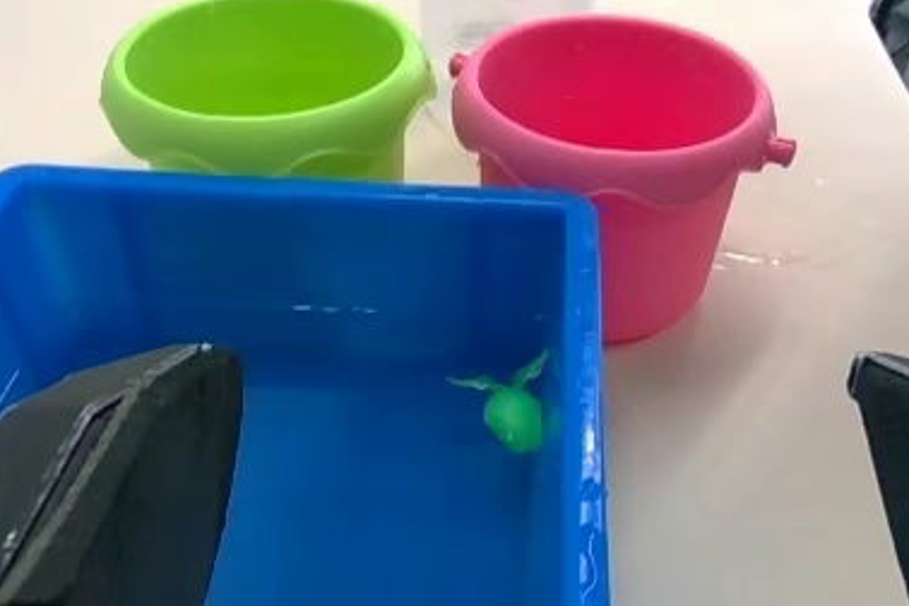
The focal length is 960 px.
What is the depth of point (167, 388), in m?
0.077
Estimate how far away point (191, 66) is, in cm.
37.1
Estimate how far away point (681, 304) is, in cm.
36.0
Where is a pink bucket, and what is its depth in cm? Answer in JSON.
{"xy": [631, 114], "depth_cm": 39.7}
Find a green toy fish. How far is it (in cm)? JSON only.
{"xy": [513, 412], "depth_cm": 28.8}
